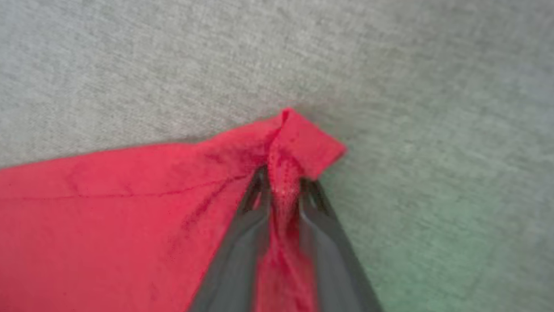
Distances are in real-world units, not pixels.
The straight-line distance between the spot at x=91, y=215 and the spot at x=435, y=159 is 127 mm.
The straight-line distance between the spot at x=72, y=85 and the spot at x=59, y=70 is 8 mm.
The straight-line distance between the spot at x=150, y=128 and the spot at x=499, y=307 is 135 mm.
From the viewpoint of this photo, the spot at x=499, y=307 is 89 mm away.
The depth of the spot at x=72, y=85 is 101 mm.
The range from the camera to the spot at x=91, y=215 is 110 mm.
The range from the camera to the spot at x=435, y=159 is 82 mm.
